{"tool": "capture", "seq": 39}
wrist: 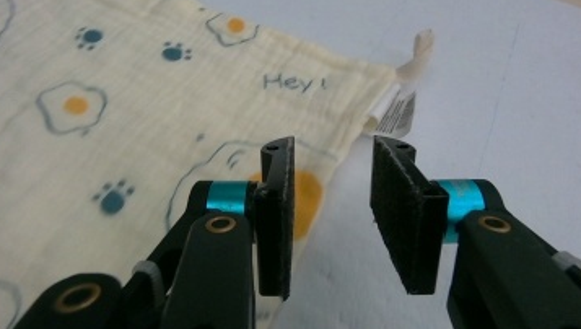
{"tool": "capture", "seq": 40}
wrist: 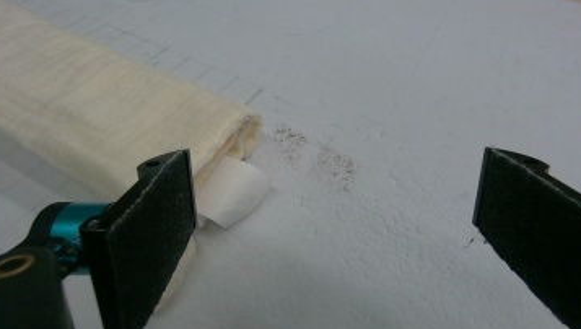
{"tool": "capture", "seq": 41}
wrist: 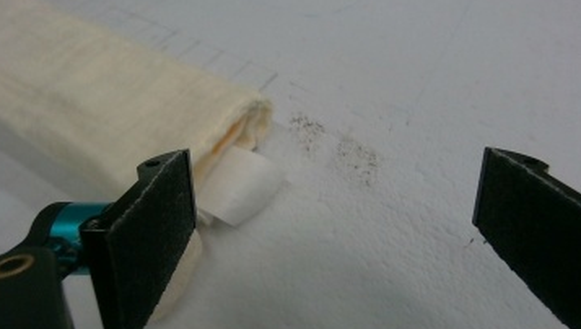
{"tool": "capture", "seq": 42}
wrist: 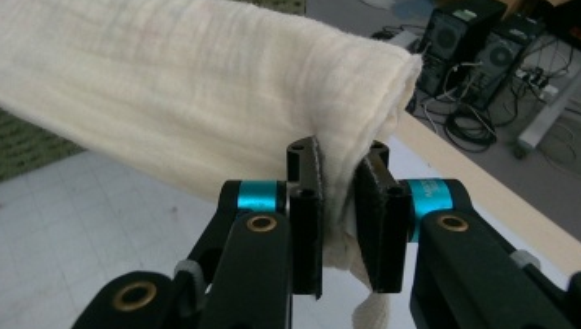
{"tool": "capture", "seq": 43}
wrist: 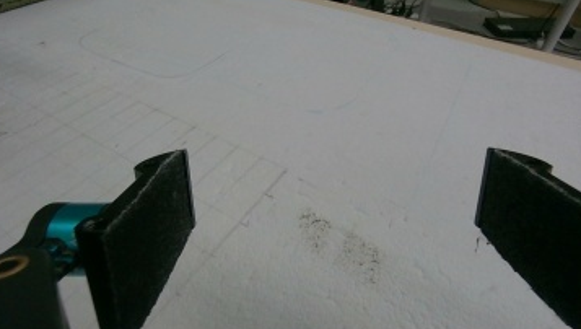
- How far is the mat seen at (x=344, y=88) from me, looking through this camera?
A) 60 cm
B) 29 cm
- B) 29 cm
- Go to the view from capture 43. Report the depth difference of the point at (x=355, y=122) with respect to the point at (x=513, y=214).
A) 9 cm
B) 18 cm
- B) 18 cm
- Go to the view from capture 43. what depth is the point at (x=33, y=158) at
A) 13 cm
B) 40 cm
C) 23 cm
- C) 23 cm
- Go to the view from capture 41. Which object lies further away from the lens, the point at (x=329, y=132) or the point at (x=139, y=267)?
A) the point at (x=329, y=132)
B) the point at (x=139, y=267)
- A) the point at (x=329, y=132)
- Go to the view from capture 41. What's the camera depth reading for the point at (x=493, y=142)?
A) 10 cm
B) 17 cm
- B) 17 cm
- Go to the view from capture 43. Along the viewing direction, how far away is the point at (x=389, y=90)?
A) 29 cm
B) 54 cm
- A) 29 cm
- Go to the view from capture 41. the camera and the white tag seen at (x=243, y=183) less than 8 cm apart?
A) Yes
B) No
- B) No
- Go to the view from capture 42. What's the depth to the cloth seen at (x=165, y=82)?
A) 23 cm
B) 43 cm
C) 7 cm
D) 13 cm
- D) 13 cm
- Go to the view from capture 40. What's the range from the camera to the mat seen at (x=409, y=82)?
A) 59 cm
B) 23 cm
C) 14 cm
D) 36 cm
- B) 23 cm
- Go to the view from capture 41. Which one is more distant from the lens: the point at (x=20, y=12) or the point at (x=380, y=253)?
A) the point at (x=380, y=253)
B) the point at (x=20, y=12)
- B) the point at (x=20, y=12)
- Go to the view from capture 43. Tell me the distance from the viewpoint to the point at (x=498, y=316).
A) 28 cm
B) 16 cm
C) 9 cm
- B) 16 cm
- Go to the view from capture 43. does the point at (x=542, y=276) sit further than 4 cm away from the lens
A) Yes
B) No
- A) Yes
